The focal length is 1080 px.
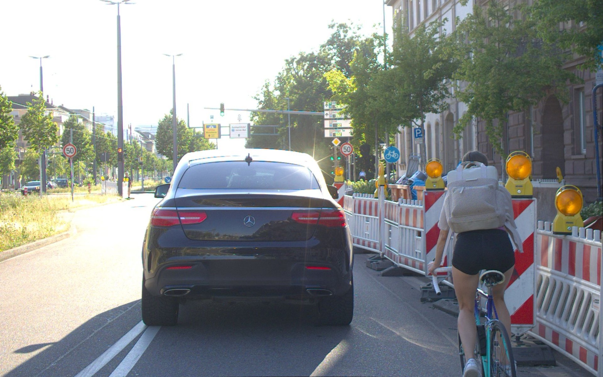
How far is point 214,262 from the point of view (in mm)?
9176

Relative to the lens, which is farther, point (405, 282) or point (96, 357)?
point (405, 282)

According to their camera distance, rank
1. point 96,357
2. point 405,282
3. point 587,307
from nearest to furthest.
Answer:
1. point 587,307
2. point 96,357
3. point 405,282

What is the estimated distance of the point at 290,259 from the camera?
9.26 metres

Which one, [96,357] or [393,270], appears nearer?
[96,357]

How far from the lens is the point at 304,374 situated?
26.6 ft

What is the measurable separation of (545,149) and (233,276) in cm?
2751

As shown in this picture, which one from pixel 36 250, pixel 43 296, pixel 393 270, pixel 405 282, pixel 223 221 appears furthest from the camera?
pixel 36 250

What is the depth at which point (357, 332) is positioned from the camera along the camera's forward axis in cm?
1017

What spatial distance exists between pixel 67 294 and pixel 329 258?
5069mm

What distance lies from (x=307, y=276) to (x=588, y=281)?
2437mm

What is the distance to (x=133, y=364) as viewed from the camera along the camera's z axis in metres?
8.48

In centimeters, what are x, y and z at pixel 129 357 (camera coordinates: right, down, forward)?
(-142, 142, 896)

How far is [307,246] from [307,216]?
26 centimetres

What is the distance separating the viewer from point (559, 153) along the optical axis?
1365 inches

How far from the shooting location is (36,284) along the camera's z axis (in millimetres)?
14613

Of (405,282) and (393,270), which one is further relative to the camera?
(393,270)

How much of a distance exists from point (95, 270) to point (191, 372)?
8506 mm

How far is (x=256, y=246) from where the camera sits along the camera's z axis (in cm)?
897

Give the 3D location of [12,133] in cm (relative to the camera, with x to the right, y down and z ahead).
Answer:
(-1185, -211, 4443)

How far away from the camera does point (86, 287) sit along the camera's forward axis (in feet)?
46.5

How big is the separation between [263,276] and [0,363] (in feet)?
7.43

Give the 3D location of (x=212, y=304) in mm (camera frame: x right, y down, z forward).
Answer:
(-791, 1074, 9730)
